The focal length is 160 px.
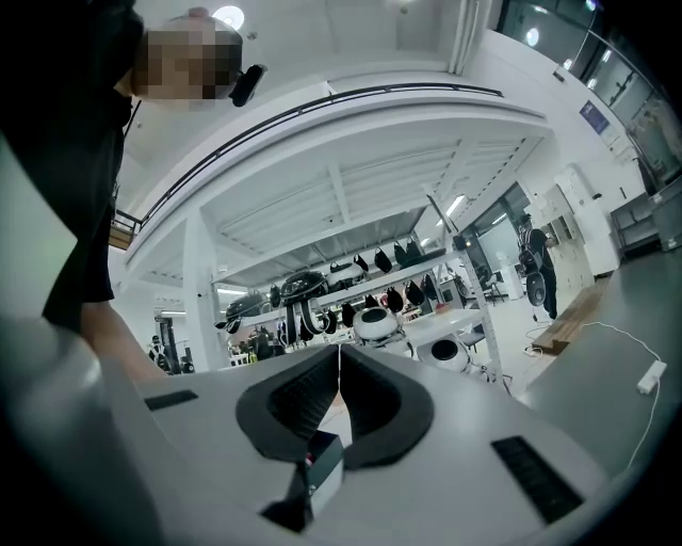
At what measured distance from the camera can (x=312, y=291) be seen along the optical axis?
1.014 m

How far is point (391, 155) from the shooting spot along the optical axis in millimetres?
1704

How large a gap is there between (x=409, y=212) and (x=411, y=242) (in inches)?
20.98

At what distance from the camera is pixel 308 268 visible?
165.8 cm

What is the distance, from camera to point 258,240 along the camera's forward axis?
267.4cm

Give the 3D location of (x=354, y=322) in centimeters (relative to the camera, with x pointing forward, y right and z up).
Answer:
(109.8, 8.7, -36.5)

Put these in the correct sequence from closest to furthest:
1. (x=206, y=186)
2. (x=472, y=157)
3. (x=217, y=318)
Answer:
(x=217, y=318) < (x=206, y=186) < (x=472, y=157)

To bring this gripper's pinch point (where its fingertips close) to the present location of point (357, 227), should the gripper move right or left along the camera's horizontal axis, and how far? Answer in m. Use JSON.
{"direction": "right", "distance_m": 0.116}

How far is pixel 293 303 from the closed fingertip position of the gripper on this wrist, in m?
0.934

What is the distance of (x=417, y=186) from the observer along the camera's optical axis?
8.035ft

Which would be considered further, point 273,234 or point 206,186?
point 273,234

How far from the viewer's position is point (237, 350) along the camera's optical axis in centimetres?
534.4

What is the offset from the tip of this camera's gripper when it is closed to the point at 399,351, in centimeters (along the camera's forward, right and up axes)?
(72.2, 33.0, -40.4)

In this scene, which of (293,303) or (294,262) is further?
(294,262)

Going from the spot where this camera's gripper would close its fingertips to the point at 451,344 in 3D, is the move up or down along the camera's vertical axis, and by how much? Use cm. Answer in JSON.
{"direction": "down", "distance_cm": 45.3}

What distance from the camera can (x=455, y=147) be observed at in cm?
167.5

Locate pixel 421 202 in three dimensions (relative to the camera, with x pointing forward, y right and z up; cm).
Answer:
(102.4, 56.3, 48.4)

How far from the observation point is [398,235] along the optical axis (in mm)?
1539

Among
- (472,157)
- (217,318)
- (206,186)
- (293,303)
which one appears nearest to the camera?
(293,303)

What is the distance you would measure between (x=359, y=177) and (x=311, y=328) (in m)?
1.970

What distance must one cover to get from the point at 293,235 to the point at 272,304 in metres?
1.789

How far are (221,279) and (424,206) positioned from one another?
1707 millimetres

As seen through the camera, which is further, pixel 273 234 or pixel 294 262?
pixel 273 234

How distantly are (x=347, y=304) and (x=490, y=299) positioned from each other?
16.185ft

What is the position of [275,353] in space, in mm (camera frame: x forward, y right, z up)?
(1417, -651, -815)

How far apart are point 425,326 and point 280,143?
196.5cm

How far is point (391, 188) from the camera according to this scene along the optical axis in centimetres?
237.0
